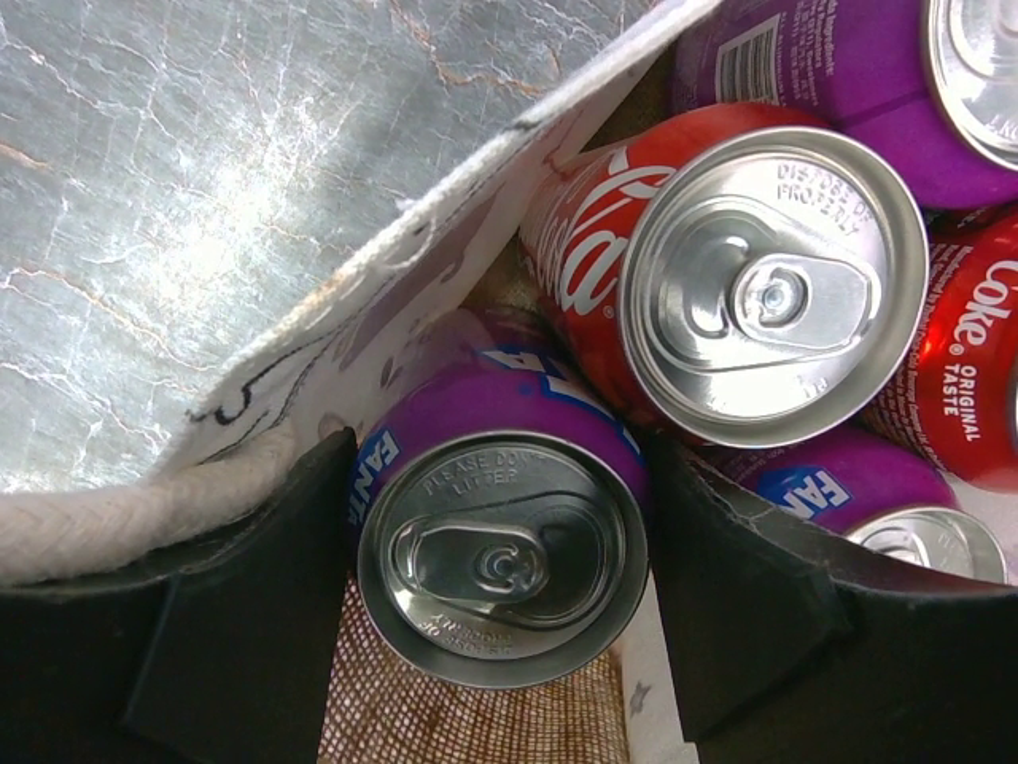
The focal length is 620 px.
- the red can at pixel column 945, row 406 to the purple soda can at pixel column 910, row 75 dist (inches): 2.3
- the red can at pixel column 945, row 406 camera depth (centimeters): 11.6
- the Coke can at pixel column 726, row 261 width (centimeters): 6.2
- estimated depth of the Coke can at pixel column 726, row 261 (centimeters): 10.3
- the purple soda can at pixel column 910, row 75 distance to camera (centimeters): 9.9
